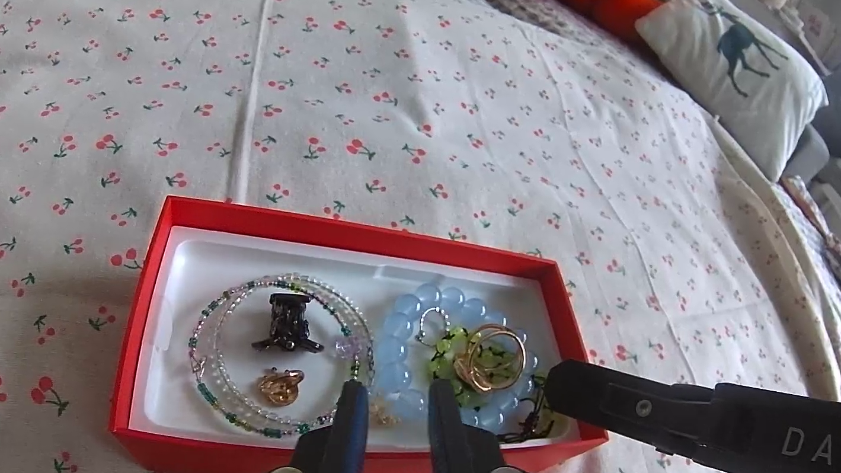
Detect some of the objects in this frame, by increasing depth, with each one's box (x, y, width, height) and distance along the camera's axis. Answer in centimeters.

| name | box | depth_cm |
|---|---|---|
| gold ring | [258, 368, 47, 39] | 14.5 |
| thin beaded bracelet | [372, 284, 166, 148] | 16.0 |
| thin beaded bracelet | [189, 274, 184, 163] | 16.6 |
| gold ring | [453, 323, 74, 71] | 17.0 |

